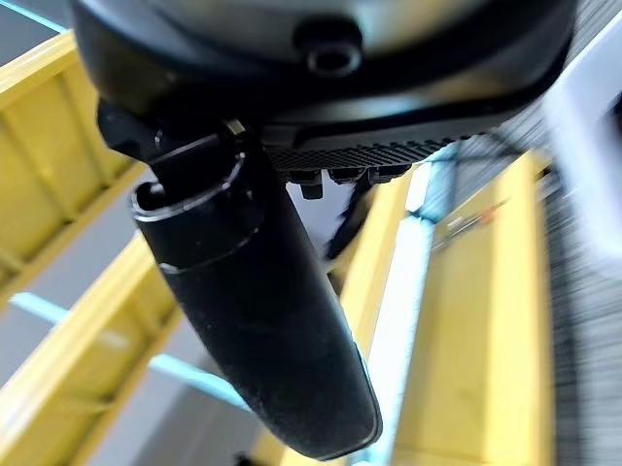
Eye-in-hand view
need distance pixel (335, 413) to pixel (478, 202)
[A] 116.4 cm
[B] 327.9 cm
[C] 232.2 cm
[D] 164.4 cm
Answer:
A
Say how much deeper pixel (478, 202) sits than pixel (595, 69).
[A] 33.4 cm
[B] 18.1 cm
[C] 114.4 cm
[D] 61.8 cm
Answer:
D
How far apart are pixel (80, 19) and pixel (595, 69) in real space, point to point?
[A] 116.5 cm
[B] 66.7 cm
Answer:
B
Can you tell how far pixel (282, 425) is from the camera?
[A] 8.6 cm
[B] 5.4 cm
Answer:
A
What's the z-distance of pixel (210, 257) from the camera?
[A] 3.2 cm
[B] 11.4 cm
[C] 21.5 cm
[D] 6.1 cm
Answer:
D
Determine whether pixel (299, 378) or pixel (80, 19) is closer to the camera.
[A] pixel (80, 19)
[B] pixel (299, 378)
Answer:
A
